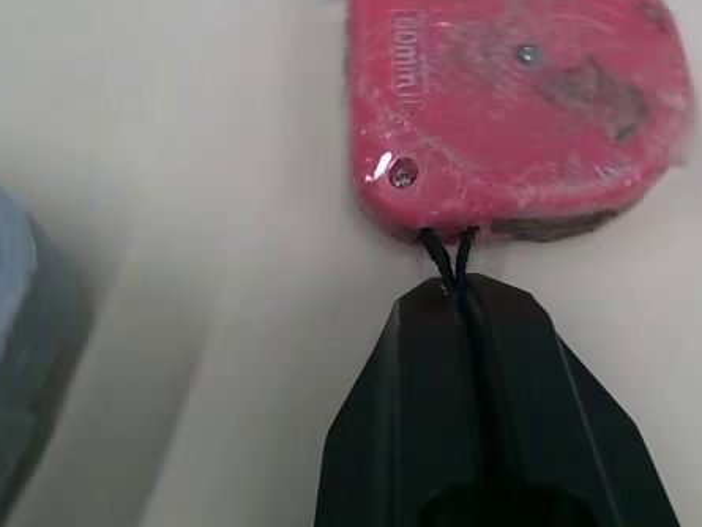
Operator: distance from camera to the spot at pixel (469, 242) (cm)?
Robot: roughly 9.8 cm
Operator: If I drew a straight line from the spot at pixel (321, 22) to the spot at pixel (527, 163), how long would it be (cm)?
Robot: roughly 5.7 cm
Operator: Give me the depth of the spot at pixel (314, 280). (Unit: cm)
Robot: roughly 10.3 cm
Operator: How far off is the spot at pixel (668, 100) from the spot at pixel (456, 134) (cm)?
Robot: roughly 3.6 cm
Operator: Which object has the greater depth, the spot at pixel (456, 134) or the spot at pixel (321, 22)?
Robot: the spot at pixel (321, 22)
